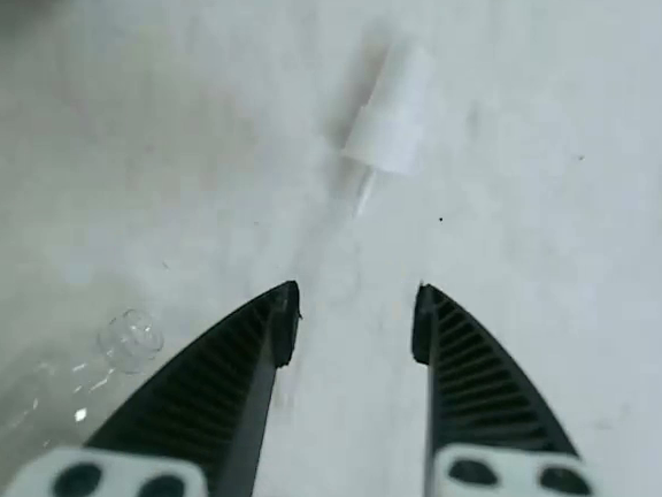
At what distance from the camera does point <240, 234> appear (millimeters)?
About 202 millimeters
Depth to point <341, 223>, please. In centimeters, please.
About 20.1 centimeters
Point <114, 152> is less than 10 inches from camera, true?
Yes
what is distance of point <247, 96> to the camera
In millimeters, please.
About 190 millimeters
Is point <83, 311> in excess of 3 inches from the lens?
Yes
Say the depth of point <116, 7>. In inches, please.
About 7.2 inches
